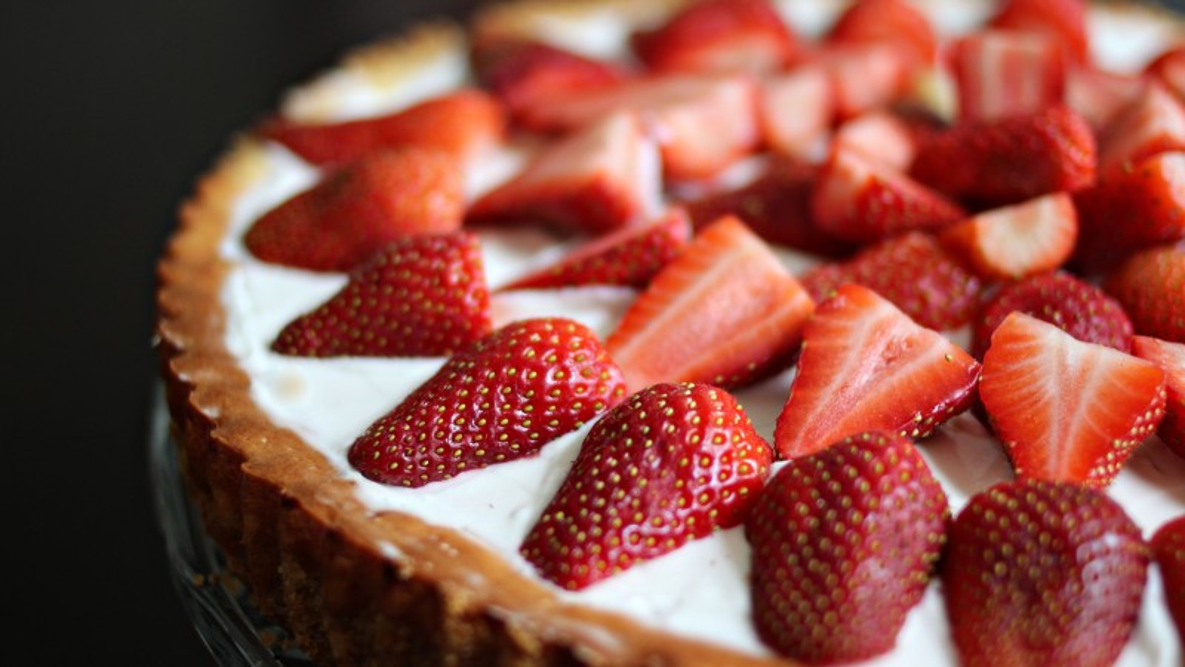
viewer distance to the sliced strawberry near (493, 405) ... 231 millimetres.
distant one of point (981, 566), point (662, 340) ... Point (662, 340).
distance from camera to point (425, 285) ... 250 millimetres.
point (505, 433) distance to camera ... 232 millimetres.
